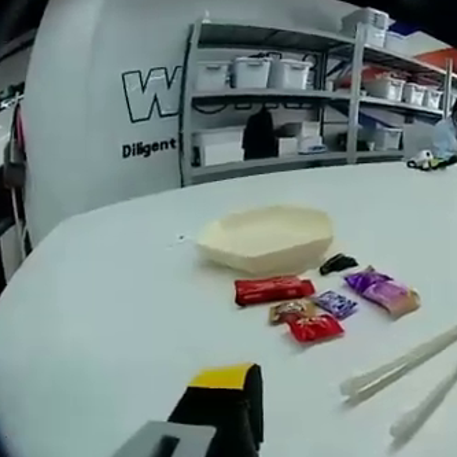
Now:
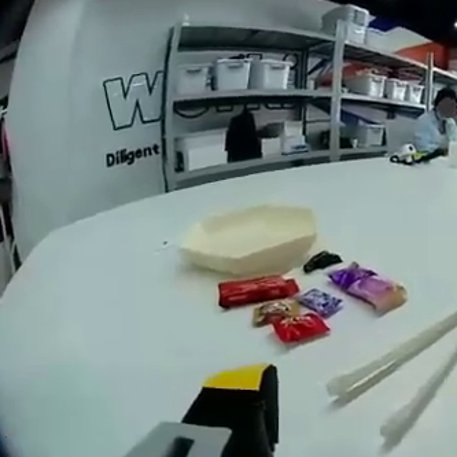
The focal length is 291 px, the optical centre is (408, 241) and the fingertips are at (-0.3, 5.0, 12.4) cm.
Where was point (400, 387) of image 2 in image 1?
[410, 390]
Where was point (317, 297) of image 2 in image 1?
[333, 299]
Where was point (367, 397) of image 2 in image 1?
[377, 398]
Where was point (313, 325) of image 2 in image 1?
[328, 327]
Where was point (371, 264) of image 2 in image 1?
[386, 269]
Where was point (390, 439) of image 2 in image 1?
[399, 440]
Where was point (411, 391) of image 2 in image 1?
[420, 395]
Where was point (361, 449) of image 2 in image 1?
[370, 448]
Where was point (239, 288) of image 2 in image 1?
[254, 287]
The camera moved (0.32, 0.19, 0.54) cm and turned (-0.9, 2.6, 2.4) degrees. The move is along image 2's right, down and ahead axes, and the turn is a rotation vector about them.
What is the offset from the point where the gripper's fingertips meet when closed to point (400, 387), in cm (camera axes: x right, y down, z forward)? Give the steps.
In image 1: (410, 390)
Lens distortion: too large to triangulate
Estimated depth ≈ 17.9 cm
Right of the camera ≈ -0.6 cm
Down from the camera ≈ 9.8 cm
From the fingertips = (right, down, depth) − fingertips = (-0.6, 9.8, 17.9) − (-0.3, 5.0, 12.4) = (-0.3, 4.8, 5.5) cm
Between the fingers? no
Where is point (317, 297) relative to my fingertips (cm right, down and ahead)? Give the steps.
In image 1: (333, 299)
Lens distortion: small
Corrected for the turn = (333, 299) rotated by (0.9, -2.6, -2.4) degrees = (321, 298)
Parallax in x = 321 − 317 = 4 px, too small to triangulate
Estimated depth ≈ 26.3 cm
Right of the camera ≈ -8.6 cm
Down from the camera ≈ 5.2 cm
From the fingertips = (right, down, depth) − fingertips = (-8.6, 5.2, 26.3) − (-0.3, 5.0, 12.4) = (-8.3, 0.2, 13.9) cm
Between the fingers? no
